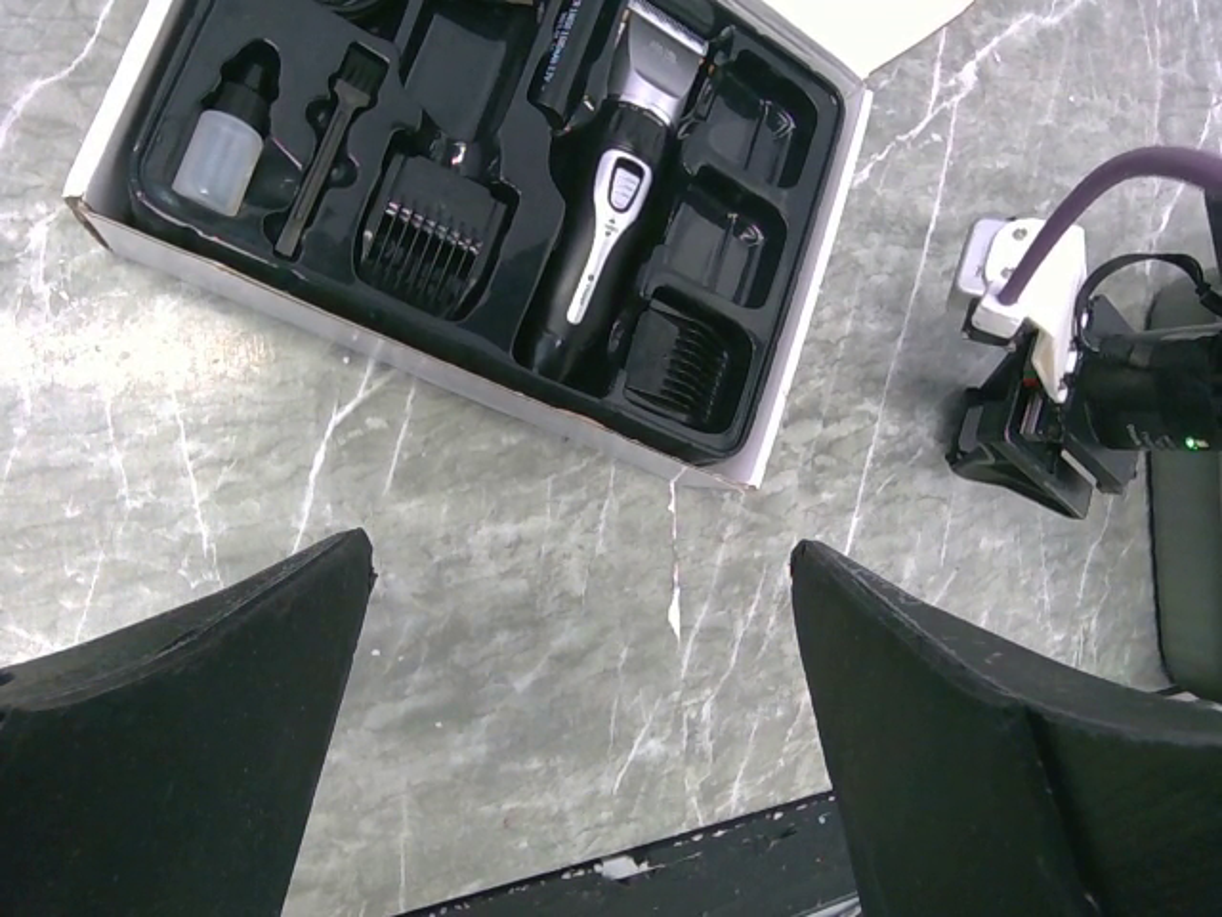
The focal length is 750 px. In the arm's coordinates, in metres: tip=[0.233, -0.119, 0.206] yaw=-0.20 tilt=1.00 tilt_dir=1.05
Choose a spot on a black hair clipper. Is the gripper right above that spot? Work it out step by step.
Black hair clipper: pixel (611, 182)
Going straight down, the gripper lands at: (397, 518)
Offset right in the image ≈ 0.075 m
Offset up in the image ≈ 0.143 m
Image right, in the arm's axes = (cos(yaw), sin(yaw)) = (cos(-0.20), sin(-0.20)) = (0.980, -0.199)
Image up, in the arm's axes = (-sin(yaw), cos(yaw)) = (0.199, 0.980)
Move = offset right * image right + offset up * image up = 0.075 * (0.980, -0.199) + 0.143 * (0.199, 0.980) = (0.102, 0.125) m
Goal = tip + move = (0.233, -0.119) + (0.102, 0.125) = (0.335, 0.006) m
Length of the move = sqrt(0.102^2 + 0.125^2) = 0.161 m
Lined up (within 0.02 m)? 0.161 >= 0.02, so no
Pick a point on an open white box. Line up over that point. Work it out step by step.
Open white box: pixel (760, 455)
Going straight down, the gripper lands at: (397, 518)
Offset right in the image ≈ 0.146 m
Offset up in the image ≈ 0.030 m
Image right, in the arm's axes = (cos(yaw), sin(yaw)) = (cos(-0.20), sin(-0.20)) = (0.980, -0.199)
Image up, in the arm's axes = (-sin(yaw), cos(yaw)) = (0.199, 0.980)
Move = offset right * image right + offset up * image up = 0.146 * (0.980, -0.199) + 0.030 * (0.199, 0.980) = (0.149, 0.000) m
Goal = tip + move = (0.233, -0.119) + (0.149, 0.000) = (0.382, -0.119) m
Length of the move = sqrt(0.149^2 + 0.000^2) = 0.149 m
Lined up before moving (within 0.02 m)? 0.149 >= 0.02, so no
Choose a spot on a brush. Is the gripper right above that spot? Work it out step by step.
Brush: pixel (325, 144)
Going straight down, the gripper lands at: (397, 518)
Offset right in the image ≈ -0.039 m
Offset up in the image ≈ 0.135 m
Image right, in the arm's axes = (cos(yaw), sin(yaw)) = (cos(-0.20), sin(-0.20)) = (0.980, -0.199)
Image up, in the arm's axes = (-sin(yaw), cos(yaw)) = (0.199, 0.980)
Move = offset right * image right + offset up * image up = -0.039 * (0.980, -0.199) + 0.135 * (0.199, 0.980) = (-0.011, 0.140) m
Goal = tip + move = (0.233, -0.119) + (-0.011, 0.140) = (0.222, 0.021) m
Length of the move = sqrt((-0.011)^2 + 0.140^2) = 0.140 m
Lined up (within 0.02 m)? 0.140 >= 0.02, so no
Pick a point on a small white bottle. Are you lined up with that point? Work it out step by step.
Small white bottle: pixel (214, 157)
Going straight down, the gripper lands at: (397, 518)
Offset right in the image ≈ -0.074 m
Offset up in the image ≈ 0.123 m
Image right, in the arm's axes = (cos(yaw), sin(yaw)) = (cos(-0.20), sin(-0.20)) = (0.980, -0.199)
Image up, in the arm's axes = (-sin(yaw), cos(yaw)) = (0.199, 0.980)
Move = offset right * image right + offset up * image up = -0.074 * (0.980, -0.199) + 0.123 * (0.199, 0.980) = (-0.048, 0.135) m
Goal = tip + move = (0.233, -0.119) + (-0.048, 0.135) = (0.185, 0.016) m
Length of the move = sqrt((-0.048)^2 + 0.135^2) = 0.143 m
Lined up (within 0.02 m)? 0.143 >= 0.02, so no
